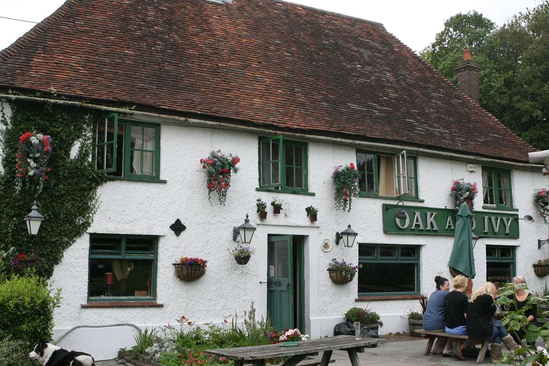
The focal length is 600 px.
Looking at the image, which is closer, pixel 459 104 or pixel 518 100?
pixel 459 104

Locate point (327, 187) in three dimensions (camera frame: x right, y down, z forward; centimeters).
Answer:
(122, 10, 1401)

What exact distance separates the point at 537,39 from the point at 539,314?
23821 mm

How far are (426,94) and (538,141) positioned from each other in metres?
15.1

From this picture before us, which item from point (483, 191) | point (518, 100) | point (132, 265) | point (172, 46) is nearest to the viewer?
point (132, 265)

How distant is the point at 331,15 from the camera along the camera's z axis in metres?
19.8

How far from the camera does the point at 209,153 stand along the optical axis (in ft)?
40.9

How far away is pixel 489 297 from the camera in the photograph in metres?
10.4

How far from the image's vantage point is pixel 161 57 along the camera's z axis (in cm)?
1348

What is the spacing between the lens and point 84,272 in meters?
10.9

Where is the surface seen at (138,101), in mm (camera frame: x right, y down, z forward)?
(-2676, -1601, 11648)

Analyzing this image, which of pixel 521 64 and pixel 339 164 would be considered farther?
pixel 521 64

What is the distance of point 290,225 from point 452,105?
816cm

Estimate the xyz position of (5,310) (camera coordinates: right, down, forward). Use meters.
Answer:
(-4.00, 1.89, 8.75)

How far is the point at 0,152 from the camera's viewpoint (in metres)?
10.5

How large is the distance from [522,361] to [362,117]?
10.4 m

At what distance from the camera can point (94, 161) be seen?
37.1ft

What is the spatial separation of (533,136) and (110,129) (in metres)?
25.1

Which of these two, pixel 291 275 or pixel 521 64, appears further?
pixel 521 64

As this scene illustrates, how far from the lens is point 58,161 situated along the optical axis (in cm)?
1084

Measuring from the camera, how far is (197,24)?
15263mm

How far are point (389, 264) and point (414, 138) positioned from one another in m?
3.26

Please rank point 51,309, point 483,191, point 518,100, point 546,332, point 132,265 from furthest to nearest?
1. point 518,100
2. point 483,191
3. point 132,265
4. point 51,309
5. point 546,332
